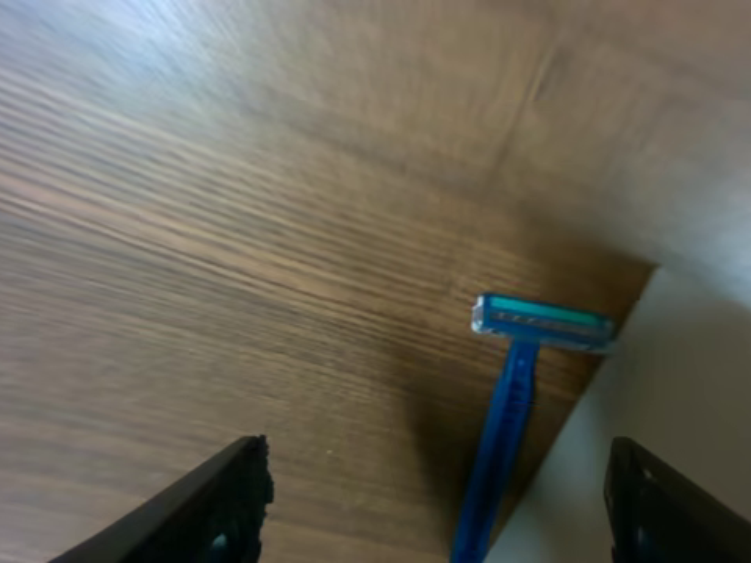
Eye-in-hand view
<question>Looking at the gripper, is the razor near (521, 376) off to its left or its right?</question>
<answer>right</answer>
